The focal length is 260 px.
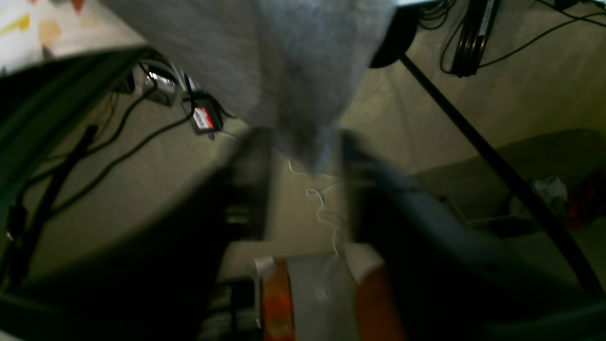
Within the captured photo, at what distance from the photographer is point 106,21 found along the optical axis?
4.27 inches

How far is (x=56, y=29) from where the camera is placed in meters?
0.108
